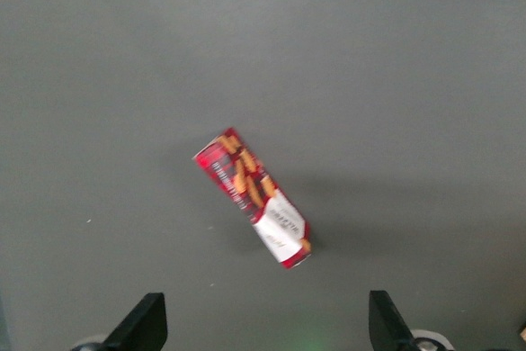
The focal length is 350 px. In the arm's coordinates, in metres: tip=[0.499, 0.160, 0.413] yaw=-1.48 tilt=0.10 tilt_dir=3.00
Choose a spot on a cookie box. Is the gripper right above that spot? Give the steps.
Cookie box: pixel (253, 198)
Going straight down, the gripper lands at: (287, 148)
Offset right in the image ≈ -0.046 m
Offset up in the image ≈ -0.057 m
Image right, in the arm's axes = (cos(yaw), sin(yaw)) = (cos(-1.48), sin(-1.48)) = (0.091, -0.996)
Image up, in the arm's axes = (-sin(yaw), cos(yaw)) = (0.996, 0.091)
Move = offset right · image right + offset up · image up = -0.046 · (0.091, -0.996) + (-0.057) · (0.996, 0.091) = (-0.061, 0.041) m
Target = tip + move = (0.499, 0.160) + (-0.061, 0.041) = (0.438, 0.201) m
Distance to move = √((-0.061)² + 0.041²) = 0.073 m
Lined up (within 0.02 m)? 0.073 ≥ 0.02, so no
